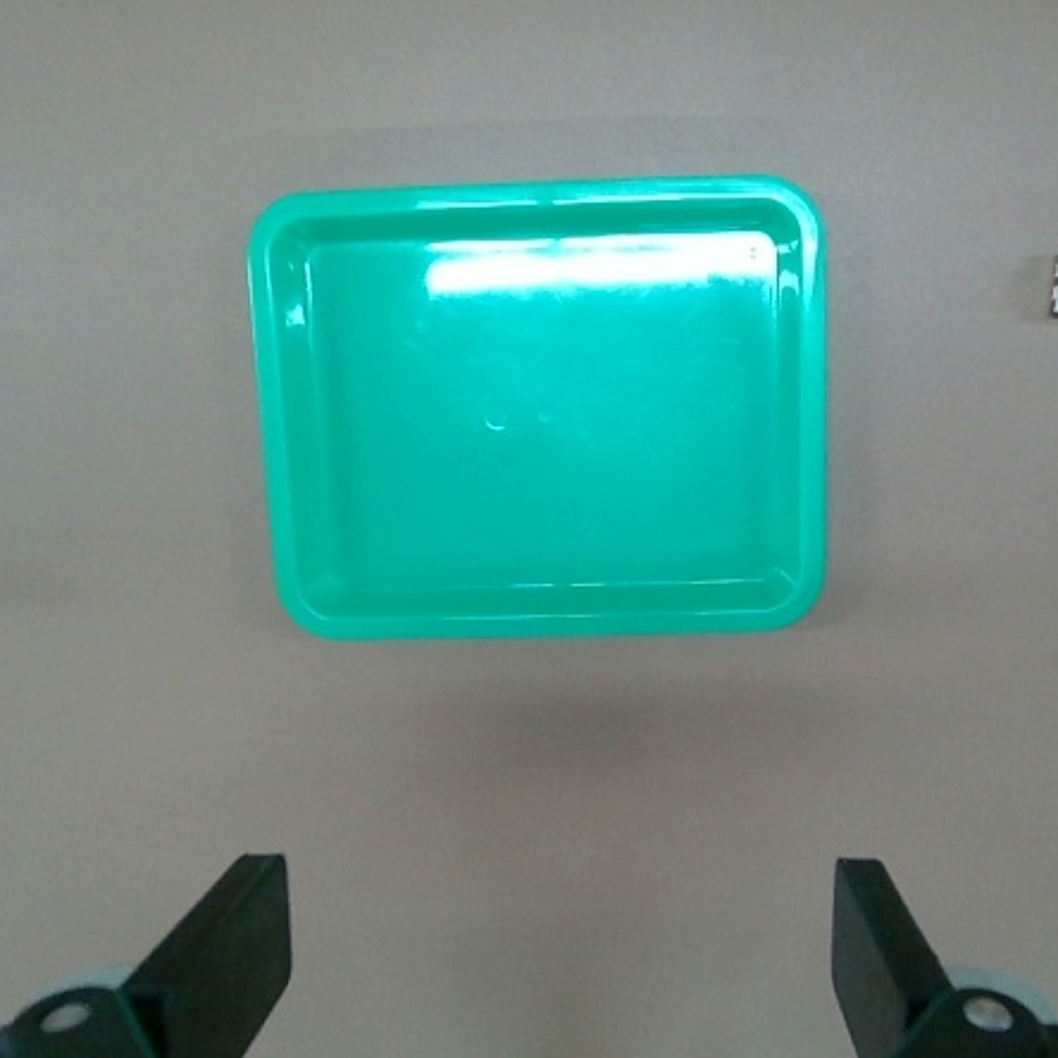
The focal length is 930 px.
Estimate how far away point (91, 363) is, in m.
0.571
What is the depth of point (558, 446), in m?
0.571
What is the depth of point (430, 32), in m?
0.534
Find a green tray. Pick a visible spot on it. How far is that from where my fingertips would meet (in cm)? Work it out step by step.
Where the fingertips would meet: at (564, 879), depth: about 16.4 cm
Green tray: at (544, 399), depth: about 56.7 cm
Forward = object depth - fingertip depth = 56.7 - 16.4 = 40.3 cm
Right of the fingertips: about -3.7 cm
Down from the fingertips: about -14.2 cm
Total distance = sqrt(forward^2 + right^2 + down^2) = sqrt(40.3^2 + (-3.7)^2 + (-14.2)^2) = 42.9 cm
